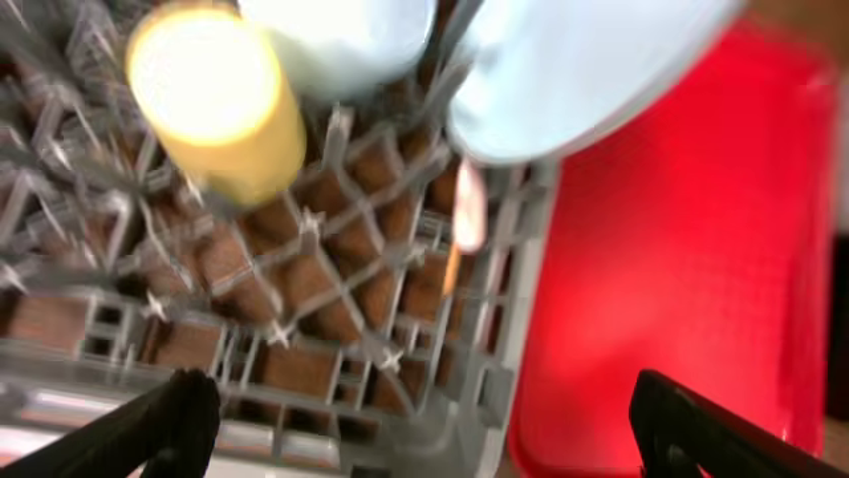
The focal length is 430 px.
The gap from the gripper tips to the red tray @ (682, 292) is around 343mm.
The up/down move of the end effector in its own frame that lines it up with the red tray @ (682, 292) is 126mm down.
